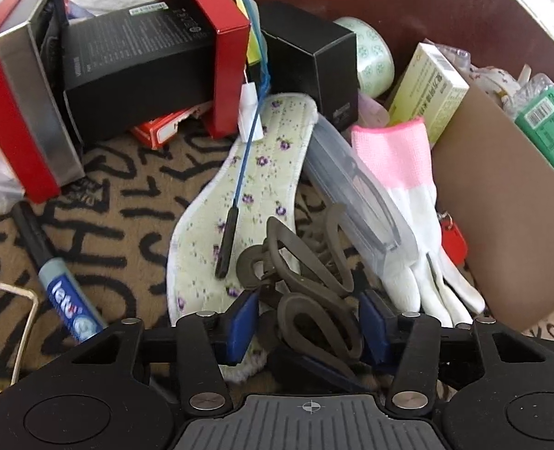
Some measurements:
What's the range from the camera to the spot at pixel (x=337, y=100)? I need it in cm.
Approximately 27.1 centimeters.
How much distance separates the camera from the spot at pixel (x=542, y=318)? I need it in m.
Approximately 0.204 meters.
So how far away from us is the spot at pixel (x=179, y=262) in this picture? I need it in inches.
Approximately 6.8 inches.
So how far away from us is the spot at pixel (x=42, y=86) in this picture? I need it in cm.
Approximately 12.2 centimeters.
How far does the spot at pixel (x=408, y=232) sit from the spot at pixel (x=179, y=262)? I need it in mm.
Approximately 139 millimeters.
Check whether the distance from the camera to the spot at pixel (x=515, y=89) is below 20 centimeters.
No.
